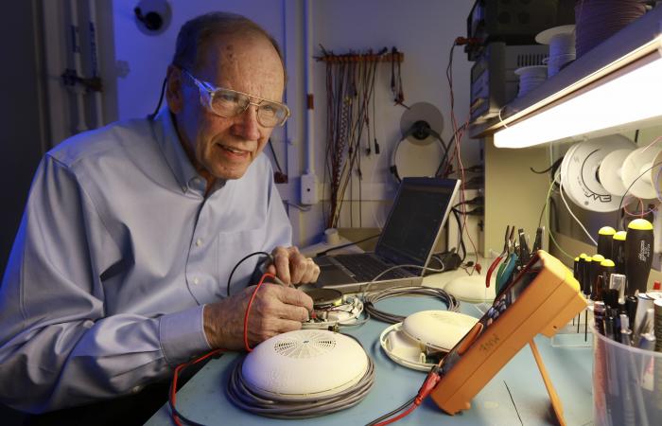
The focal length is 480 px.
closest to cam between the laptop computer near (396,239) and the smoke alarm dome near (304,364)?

The smoke alarm dome.

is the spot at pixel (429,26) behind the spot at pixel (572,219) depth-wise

Yes.

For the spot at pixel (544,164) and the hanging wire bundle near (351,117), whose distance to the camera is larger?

The hanging wire bundle near (351,117).

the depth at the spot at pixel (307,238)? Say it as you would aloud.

Two hundred twenty-seven centimetres.

